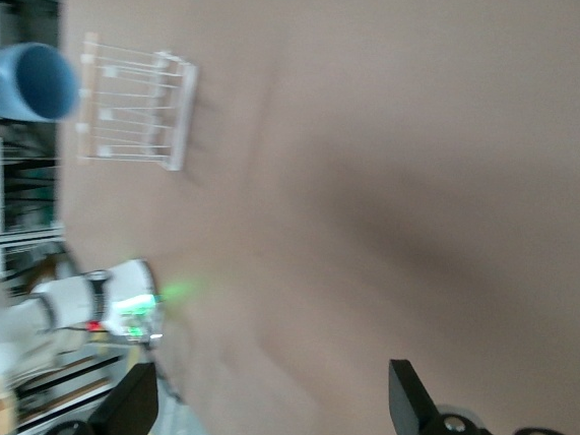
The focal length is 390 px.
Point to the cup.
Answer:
[22,80]

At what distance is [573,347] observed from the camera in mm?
405

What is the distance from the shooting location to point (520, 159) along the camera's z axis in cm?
42.4

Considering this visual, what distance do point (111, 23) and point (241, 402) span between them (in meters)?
0.976

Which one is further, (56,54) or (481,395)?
(481,395)

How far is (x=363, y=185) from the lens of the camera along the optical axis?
22.04 inches

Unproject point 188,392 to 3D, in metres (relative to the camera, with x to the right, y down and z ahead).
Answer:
(-0.247, 0.427, 0.951)

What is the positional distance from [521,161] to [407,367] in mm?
375

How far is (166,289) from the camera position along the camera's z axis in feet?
3.185

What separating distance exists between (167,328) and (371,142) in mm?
723

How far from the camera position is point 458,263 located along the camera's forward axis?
47.9 cm

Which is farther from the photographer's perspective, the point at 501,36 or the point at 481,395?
the point at 481,395

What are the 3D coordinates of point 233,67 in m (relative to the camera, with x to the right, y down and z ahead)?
(-0.103, -0.272, 0.720)

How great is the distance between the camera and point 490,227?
1.482 ft

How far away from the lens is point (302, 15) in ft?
1.981

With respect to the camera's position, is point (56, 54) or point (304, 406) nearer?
point (56, 54)

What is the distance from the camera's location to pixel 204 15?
2.499ft

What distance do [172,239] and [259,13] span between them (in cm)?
52.1
